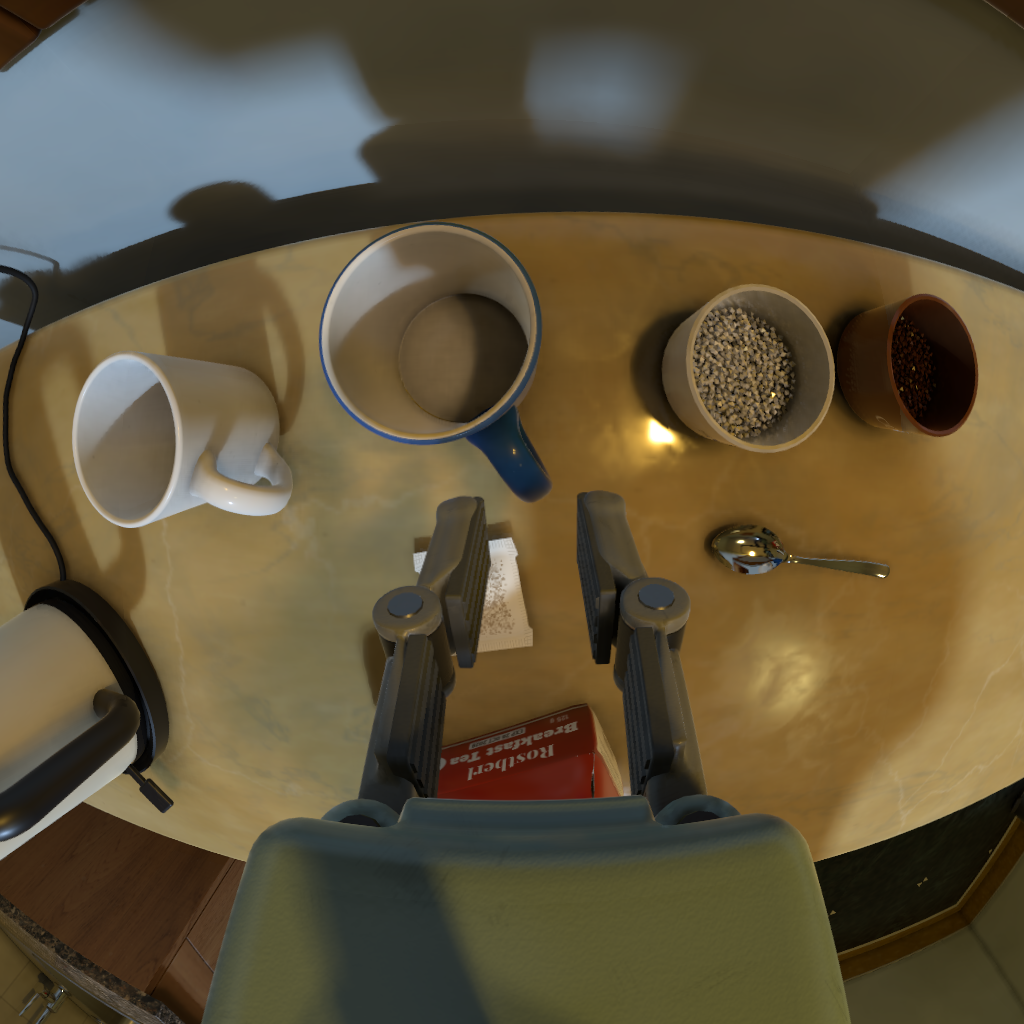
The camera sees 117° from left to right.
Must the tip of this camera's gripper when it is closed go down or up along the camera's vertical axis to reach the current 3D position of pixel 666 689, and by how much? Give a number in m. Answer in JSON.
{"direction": "down", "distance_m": 0.018}

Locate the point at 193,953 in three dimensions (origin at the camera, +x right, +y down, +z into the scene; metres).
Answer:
(-0.547, 0.758, 0.490)

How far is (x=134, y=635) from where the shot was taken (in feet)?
0.991

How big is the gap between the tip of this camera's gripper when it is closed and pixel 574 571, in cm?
14.2

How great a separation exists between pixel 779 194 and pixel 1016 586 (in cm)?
36.2

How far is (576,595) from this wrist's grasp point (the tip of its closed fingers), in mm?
147

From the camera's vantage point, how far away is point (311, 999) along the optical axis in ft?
0.098

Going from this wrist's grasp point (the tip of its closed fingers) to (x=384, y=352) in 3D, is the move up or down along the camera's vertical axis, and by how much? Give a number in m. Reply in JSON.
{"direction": "up", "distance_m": 0.089}

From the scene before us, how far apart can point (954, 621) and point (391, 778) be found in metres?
0.406

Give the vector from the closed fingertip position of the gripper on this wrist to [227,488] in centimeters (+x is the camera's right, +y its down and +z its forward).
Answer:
(-12.5, -2.3, 5.1)

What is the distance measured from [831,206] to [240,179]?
0.392 m

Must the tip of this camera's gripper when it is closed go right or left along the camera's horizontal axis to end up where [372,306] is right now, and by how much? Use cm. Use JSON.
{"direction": "left", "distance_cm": 6.4}

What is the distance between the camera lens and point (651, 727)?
0.243 ft

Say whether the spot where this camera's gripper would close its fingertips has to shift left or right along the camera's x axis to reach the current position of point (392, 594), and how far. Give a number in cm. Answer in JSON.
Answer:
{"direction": "left", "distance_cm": 3.2}

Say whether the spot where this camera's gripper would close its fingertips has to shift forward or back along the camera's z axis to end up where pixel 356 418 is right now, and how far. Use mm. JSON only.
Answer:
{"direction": "forward", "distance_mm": 31}

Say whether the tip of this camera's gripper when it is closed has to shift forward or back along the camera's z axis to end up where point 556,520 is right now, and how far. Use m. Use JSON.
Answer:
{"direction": "forward", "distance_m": 0.132}

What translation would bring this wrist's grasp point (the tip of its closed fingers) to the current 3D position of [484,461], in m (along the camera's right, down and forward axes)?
(-0.020, -0.040, 0.128)

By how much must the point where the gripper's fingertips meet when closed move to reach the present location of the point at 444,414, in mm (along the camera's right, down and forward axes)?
(-40, -63, 117)

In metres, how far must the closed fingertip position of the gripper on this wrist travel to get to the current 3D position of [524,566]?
0.139

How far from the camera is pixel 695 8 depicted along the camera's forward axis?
10.7cm
